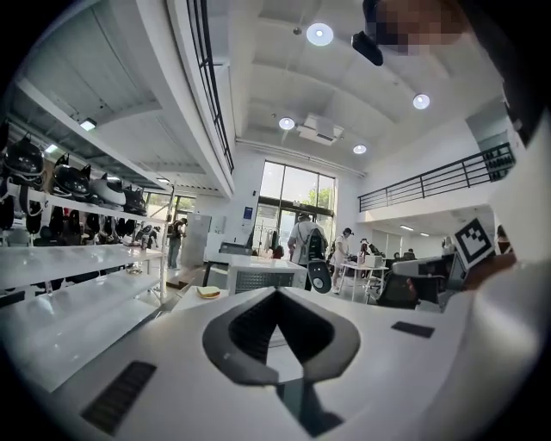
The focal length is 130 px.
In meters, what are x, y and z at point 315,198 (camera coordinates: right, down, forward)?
(1.814, -1.066, 5.463)

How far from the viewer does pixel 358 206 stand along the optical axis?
5266 millimetres

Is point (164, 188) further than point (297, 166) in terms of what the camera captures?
No

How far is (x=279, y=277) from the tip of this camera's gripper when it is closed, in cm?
63.8

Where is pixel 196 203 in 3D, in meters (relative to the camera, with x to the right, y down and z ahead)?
(-2.908, -0.730, 4.473)

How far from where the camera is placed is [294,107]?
12.085 feet

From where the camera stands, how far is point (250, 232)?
474.0cm

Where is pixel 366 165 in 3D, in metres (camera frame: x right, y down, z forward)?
(4.282, -2.655, 5.004)

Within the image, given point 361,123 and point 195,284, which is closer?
point 195,284

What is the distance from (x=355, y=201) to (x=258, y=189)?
170.30 inches

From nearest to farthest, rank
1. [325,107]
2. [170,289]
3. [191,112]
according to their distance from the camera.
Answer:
[191,112]
[170,289]
[325,107]

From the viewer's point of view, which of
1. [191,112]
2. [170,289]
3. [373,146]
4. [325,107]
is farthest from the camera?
[373,146]

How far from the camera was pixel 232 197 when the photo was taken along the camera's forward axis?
4743 mm

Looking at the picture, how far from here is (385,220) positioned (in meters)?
3.97

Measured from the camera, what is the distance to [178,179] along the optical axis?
3792 millimetres

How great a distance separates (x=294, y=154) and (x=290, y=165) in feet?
1.85

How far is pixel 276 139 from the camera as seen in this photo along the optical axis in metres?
4.89

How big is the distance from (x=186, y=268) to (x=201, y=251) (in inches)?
29.16

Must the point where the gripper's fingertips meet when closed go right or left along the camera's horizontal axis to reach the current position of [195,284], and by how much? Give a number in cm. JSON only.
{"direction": "left", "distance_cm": 162.8}

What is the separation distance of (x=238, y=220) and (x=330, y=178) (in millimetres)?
4482

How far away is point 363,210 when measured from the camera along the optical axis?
5.04 metres

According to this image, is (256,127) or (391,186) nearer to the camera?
(391,186)

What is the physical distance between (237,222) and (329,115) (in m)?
5.24

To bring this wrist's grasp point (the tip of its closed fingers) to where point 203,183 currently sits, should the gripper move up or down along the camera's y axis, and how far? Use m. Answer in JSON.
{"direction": "up", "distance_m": 1.437}

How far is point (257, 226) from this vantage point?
4.88 meters

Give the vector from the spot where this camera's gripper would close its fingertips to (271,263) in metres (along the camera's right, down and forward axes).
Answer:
(-0.021, 0.188, 0.652)

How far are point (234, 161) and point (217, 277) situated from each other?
4628 millimetres
